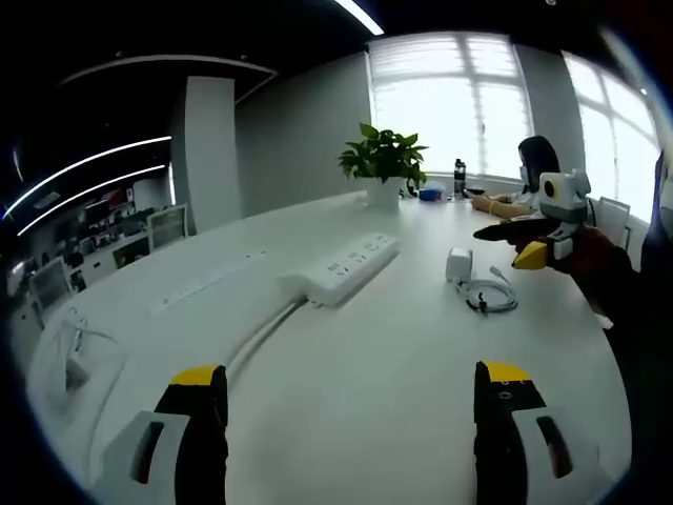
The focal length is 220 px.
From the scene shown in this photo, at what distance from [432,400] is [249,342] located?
0.558 ft

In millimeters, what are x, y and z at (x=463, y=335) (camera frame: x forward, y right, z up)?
(184, 111, -66)

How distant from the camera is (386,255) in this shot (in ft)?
1.15

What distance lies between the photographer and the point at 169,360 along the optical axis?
16.2cm

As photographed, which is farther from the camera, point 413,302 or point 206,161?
point 206,161

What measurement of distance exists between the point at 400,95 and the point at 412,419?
2.65 metres

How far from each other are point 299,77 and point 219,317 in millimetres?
3261

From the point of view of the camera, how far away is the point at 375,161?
78.4cm

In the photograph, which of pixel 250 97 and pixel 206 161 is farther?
pixel 250 97

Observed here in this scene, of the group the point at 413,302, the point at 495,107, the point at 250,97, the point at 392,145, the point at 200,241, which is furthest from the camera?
the point at 250,97

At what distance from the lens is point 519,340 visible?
0.529ft

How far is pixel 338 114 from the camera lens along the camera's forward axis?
2.18 meters

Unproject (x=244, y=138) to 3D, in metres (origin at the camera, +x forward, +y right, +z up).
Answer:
(2.855, -1.609, 2.006)

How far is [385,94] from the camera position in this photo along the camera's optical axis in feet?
6.27

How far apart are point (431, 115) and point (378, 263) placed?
2.27 m

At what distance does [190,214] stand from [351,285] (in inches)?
113.32

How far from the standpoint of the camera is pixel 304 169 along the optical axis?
2.62m

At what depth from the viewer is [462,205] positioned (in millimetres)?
895

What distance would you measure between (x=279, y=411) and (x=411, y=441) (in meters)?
0.09

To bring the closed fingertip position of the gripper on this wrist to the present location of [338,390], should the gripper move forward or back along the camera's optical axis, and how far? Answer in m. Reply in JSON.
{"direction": "forward", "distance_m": 0.020}

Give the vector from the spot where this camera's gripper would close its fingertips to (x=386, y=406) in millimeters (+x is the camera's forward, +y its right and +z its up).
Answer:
(4, 30, -46)

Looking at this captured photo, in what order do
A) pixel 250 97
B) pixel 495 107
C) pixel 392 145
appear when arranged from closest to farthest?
pixel 392 145, pixel 495 107, pixel 250 97

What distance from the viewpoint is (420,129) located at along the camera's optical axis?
192.0 centimetres

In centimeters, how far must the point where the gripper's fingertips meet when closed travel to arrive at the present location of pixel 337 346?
6.9

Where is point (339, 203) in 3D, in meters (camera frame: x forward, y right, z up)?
(1.051, -0.034, 0.298)

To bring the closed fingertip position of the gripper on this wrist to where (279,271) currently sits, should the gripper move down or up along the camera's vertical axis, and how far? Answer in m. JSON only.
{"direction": "up", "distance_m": 0.040}
